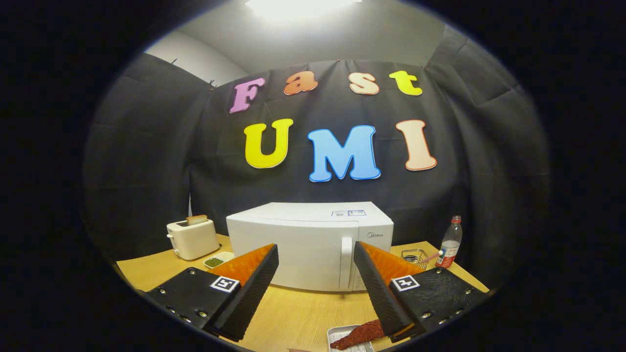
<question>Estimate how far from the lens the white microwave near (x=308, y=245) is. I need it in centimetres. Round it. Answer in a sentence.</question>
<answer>Looking through the camera, the white microwave near (x=308, y=245) is about 30 centimeters away.</answer>
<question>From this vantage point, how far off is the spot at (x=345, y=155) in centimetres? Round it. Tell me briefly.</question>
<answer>The depth at the spot at (x=345, y=155) is 74 centimeters.</answer>
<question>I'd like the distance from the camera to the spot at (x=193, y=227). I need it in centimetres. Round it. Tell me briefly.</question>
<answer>The depth at the spot at (x=193, y=227) is 45 centimeters.</answer>
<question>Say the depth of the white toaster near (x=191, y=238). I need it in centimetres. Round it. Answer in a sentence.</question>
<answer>The distance between the camera and the white toaster near (x=191, y=238) comes out to 43 centimeters.</answer>
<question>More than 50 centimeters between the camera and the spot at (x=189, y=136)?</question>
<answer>yes</answer>
